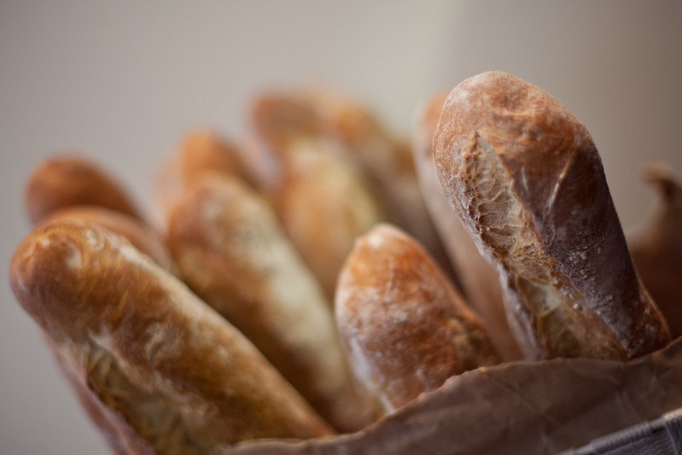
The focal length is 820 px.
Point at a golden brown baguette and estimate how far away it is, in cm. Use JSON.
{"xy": [151, 344], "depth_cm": 41.3}
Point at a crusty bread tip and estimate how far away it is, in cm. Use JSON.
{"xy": [544, 220], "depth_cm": 33.7}
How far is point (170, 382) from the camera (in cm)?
41.7
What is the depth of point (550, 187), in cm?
33.2
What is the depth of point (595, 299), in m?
0.361
